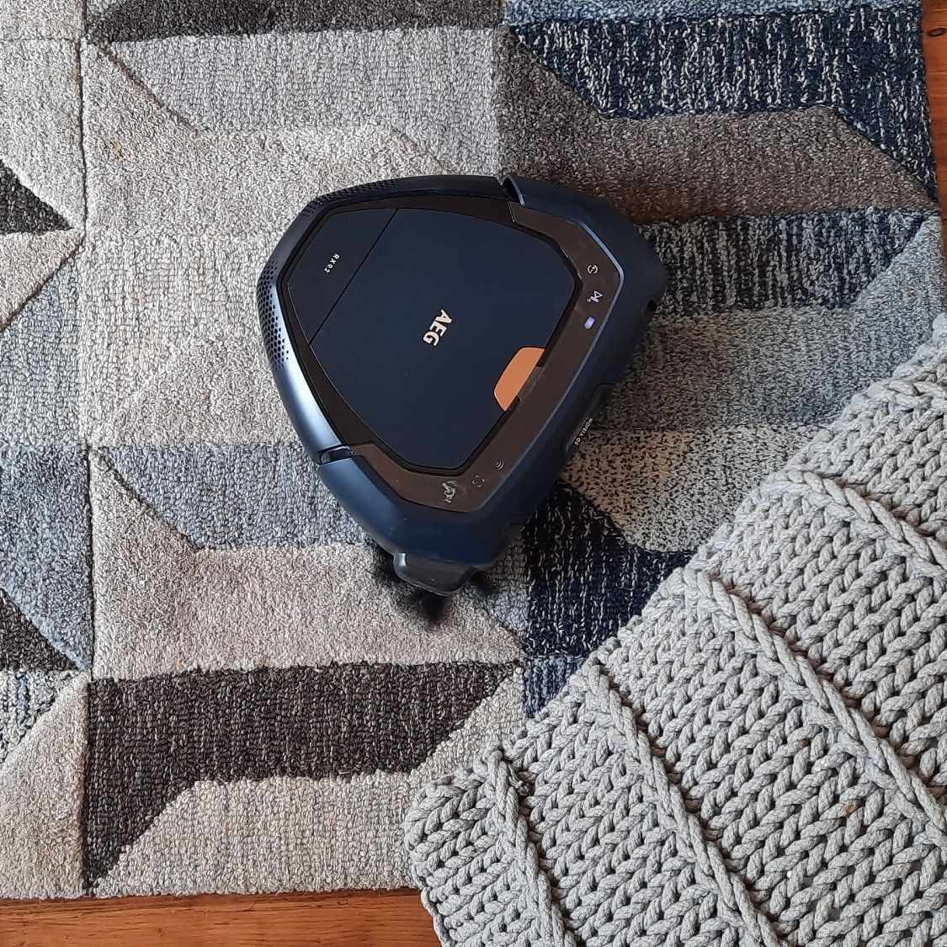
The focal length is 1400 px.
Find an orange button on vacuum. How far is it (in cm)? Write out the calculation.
Location: (516, 375)
Edges: (497, 403), (533, 348)
Size in pixels = √((533 - 497)² + (403 - 348)²) = 66 px
Actual size ≈ 4.9 cm
Distance = focal length · actual size / size in pixels = 1400 · 4.9 / 66 = 103.9 cm
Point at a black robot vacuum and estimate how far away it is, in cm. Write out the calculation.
Location: (451, 353)
Edges: (369, 534), (533, 182)
Size in pixels = √((533 - 369)² + (534 - 182)²) = 388 px
Actual size ≈ 29.2 cm
Distance = focal length · actual size / size in pixels = 1400 · 29.2 / 388 = 105.4 cm
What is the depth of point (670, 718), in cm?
93.5
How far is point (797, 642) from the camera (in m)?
0.914
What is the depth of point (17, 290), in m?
1.167
